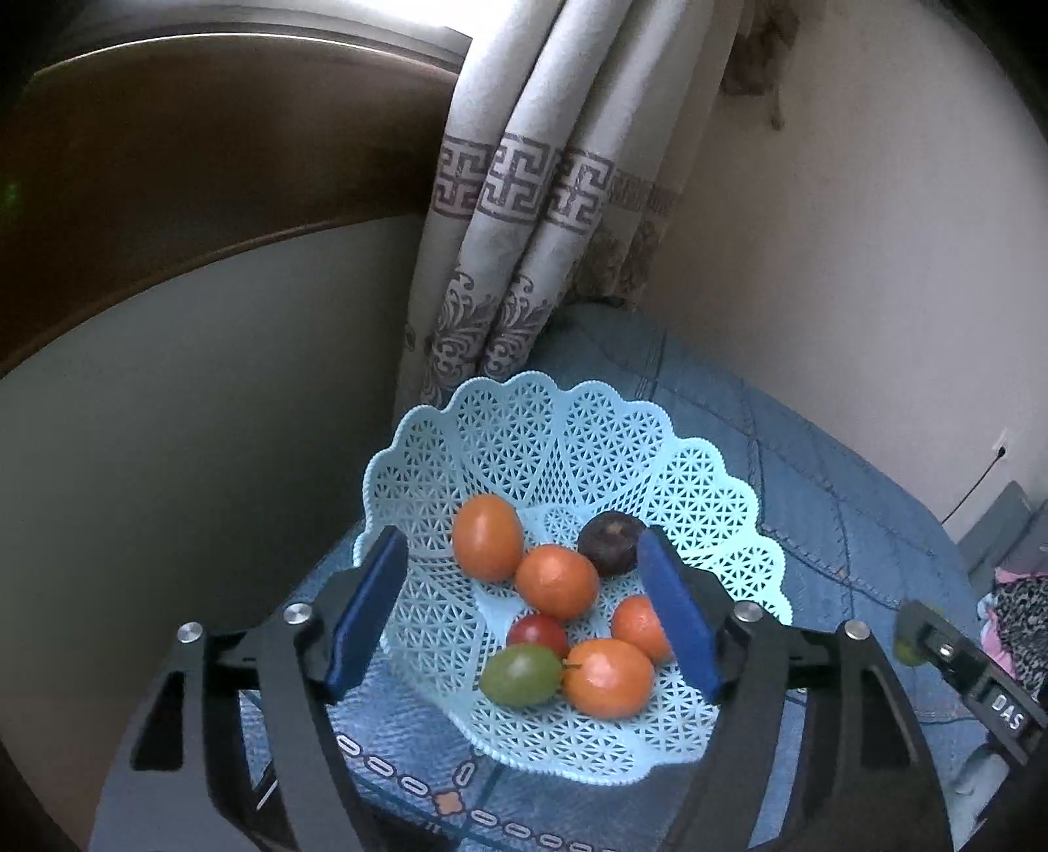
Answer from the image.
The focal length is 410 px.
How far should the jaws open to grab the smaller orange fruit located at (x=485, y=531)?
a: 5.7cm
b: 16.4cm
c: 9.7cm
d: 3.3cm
d
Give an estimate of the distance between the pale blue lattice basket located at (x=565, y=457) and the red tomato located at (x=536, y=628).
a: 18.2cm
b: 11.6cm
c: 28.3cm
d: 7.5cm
b
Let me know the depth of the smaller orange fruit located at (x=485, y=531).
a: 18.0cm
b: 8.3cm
a
